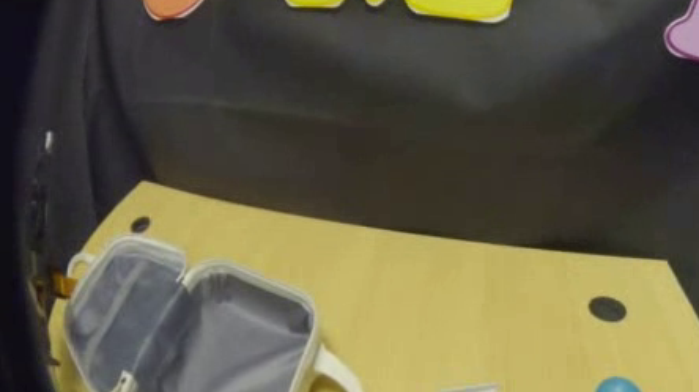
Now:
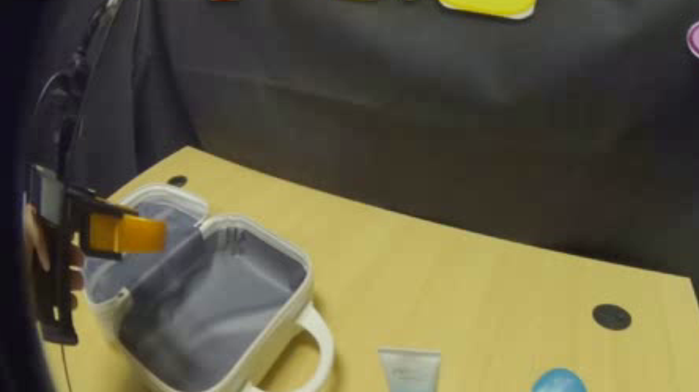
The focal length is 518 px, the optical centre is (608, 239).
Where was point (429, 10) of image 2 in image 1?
[397, 17]
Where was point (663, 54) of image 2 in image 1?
[640, 52]
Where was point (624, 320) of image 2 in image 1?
[619, 311]
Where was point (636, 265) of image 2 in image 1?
[618, 254]
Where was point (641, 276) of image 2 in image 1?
[626, 265]
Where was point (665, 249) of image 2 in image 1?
[640, 235]
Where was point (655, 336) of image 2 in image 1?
[650, 325]
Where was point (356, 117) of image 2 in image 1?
[324, 132]
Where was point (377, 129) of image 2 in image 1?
[348, 143]
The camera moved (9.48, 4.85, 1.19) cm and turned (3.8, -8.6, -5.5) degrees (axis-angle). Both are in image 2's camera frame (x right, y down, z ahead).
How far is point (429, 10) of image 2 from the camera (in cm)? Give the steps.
In image 1: (397, 17)
Lens distortion: too large to triangulate
Depth by eye ≈ 62.9 cm
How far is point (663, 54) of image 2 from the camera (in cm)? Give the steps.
In image 1: (640, 52)
Lens distortion: too large to triangulate
Depth by eye ≈ 66.1 cm
